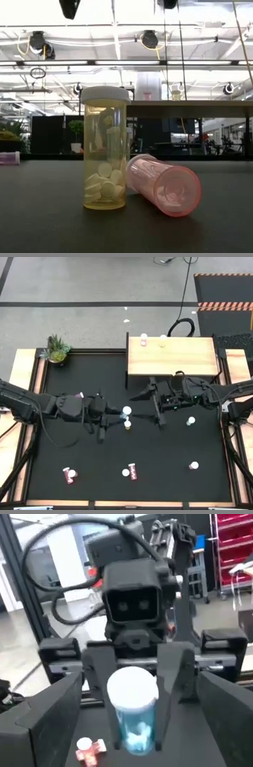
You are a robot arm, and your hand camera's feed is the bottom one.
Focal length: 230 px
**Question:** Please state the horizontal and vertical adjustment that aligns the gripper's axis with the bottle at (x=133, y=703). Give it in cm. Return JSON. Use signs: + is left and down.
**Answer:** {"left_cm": 0.2, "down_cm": 1.6}

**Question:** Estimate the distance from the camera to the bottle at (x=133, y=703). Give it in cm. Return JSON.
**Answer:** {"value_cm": 11.7}

